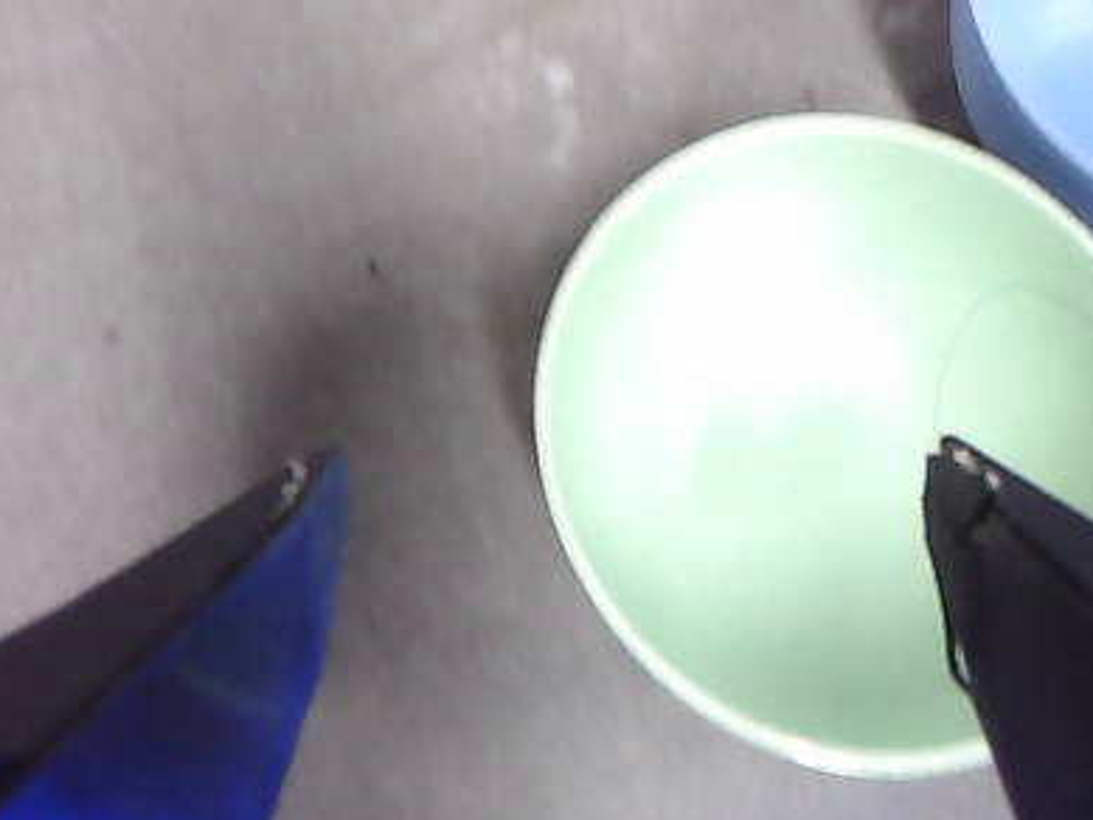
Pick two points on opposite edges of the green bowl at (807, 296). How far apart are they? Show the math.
True span ≈ 15.0 cm
Edge pixels: (633, 650), (1062, 209)
Span in the image = √((1062 - 633)² + (650 - 209)²) = 615 px
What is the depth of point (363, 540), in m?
0.348
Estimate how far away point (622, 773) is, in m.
0.328
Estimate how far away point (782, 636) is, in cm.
31.8
